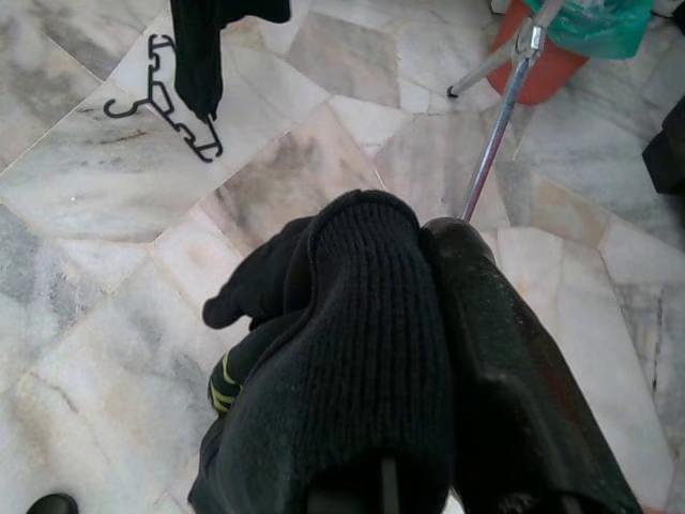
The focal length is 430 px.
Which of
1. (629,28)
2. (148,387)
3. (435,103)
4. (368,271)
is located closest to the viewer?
(368,271)

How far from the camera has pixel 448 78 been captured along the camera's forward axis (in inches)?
41.16

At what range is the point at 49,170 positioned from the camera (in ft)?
2.552

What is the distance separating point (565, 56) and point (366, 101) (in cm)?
42.1

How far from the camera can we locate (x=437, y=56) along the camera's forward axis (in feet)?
3.524

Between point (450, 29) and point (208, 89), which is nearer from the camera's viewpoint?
point (208, 89)

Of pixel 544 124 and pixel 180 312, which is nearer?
pixel 180 312

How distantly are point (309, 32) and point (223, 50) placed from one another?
216mm

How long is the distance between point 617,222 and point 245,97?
33.40 inches

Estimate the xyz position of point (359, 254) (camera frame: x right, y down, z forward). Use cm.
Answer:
(0.3, 0.1, 6.7)

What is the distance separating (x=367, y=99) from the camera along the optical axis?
0.974 meters

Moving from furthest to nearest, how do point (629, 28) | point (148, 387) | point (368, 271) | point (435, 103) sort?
point (435, 103) > point (629, 28) > point (148, 387) > point (368, 271)

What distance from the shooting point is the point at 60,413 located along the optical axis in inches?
24.52

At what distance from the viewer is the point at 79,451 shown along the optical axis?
23.93 inches

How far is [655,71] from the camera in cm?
119.1

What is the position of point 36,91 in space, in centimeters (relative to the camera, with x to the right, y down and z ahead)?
(-59.8, -31.1, 84.5)

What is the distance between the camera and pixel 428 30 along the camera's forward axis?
3.647 ft

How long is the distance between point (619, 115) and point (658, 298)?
49.3 cm

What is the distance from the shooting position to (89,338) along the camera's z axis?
67.0 centimetres

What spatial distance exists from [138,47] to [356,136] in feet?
1.675

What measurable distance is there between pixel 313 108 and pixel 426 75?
0.307m

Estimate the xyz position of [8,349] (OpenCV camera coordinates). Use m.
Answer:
(-0.501, 0.149, 0.646)
